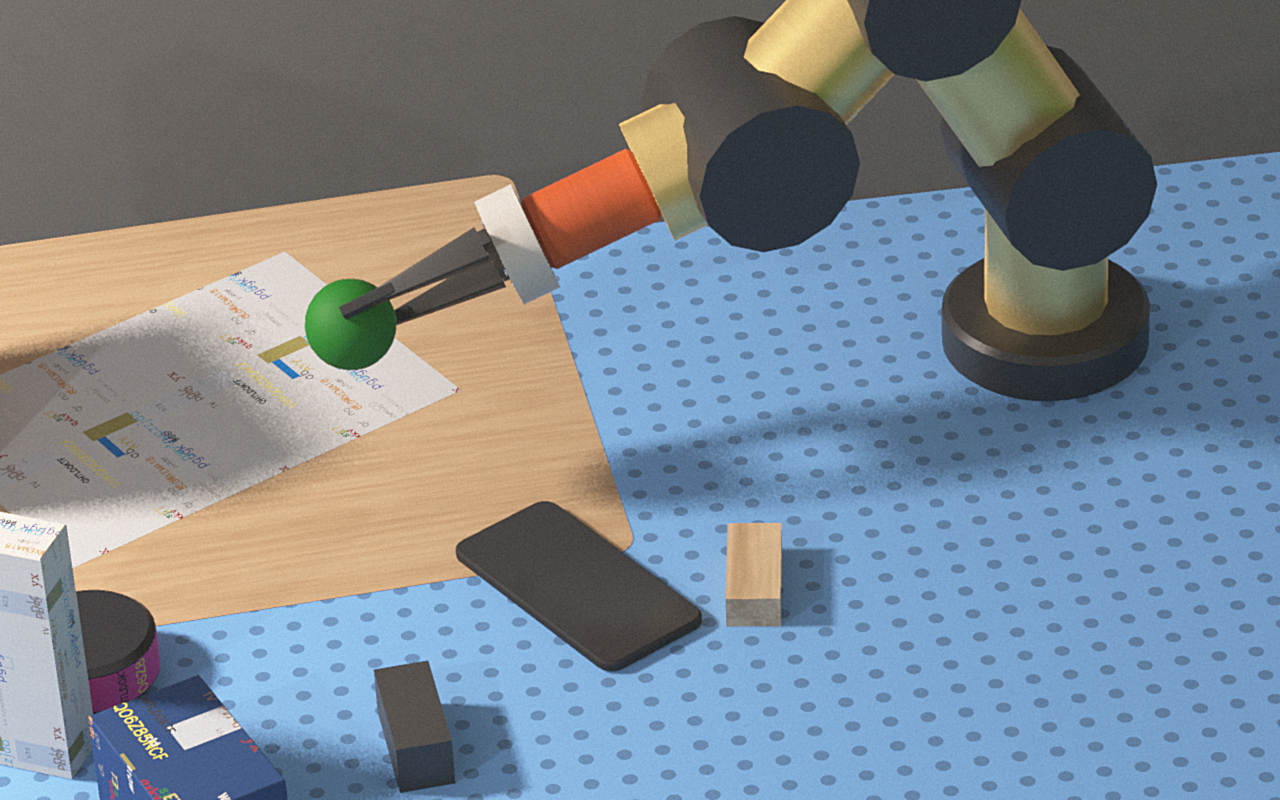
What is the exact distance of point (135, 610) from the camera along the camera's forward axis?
9.409ft

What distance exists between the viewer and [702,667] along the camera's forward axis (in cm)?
285.9

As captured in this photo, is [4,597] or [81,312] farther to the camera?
[81,312]

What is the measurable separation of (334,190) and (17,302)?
0.47 metres

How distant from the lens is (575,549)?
2.94 metres

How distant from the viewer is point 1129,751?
2.78 meters

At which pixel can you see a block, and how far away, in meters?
(414,726), 2.773 meters

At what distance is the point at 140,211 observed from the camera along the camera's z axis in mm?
3606

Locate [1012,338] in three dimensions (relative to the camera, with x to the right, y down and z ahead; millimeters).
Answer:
(240, -40, 3063)

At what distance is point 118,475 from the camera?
3038mm

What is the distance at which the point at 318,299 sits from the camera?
2913 millimetres

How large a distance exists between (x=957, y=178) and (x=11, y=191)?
2.396 ft

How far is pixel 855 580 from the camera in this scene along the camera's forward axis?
292.1 cm

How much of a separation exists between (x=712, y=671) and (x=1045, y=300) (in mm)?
369

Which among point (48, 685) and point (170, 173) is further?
point (170, 173)

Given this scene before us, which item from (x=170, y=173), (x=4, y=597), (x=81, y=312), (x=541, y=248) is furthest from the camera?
(x=170, y=173)

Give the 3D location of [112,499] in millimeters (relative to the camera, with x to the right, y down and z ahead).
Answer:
(-335, 63, 3018)

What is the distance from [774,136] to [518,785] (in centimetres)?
42.2
